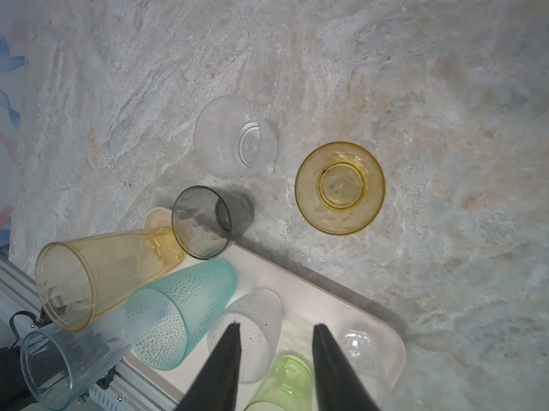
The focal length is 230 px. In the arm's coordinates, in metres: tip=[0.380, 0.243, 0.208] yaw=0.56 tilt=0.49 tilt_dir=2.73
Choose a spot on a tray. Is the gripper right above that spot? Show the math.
Tray: pixel (307, 285)
Going straight down, the gripper lands at: (328, 239)
Gap right in the picture ≈ -0.024 m
Gap up in the picture ≈ -0.051 m
Picture right, in the arm's axes = (cos(yaw), sin(yaw)) = (cos(0.56), sin(0.56)) = (0.847, 0.531)
Picture up, in the arm's axes = (-sin(yaw), cos(yaw)) = (-0.531, 0.847)
Move = gap right × picture right + gap up × picture up = -0.024 × (0.847, 0.531) + (-0.051) × (-0.531, 0.847) = (0.007, -0.056) m
Target = tip + move = (0.380, 0.243) + (0.007, -0.056) = (0.387, 0.187) m
Distance to move = √(0.007² + (-0.056)²) = 0.056 m
Lined up (within 0.02 m)? 0.056 ≥ 0.02, so no
